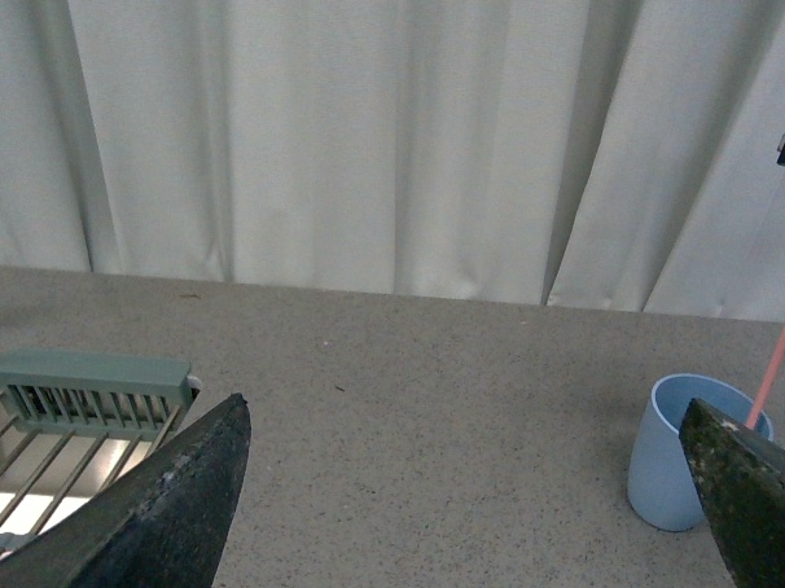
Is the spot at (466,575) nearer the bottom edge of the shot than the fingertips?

Yes.

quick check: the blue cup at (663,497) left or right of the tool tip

The blue cup at (663,497)? right.

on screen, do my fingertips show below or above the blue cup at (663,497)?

In the image, the fingertips are above the blue cup at (663,497).

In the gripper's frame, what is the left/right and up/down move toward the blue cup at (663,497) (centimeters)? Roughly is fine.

Go 18 cm to the right and 23 cm down.

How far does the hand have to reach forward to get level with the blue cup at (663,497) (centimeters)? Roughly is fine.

18 cm from the fingertips.

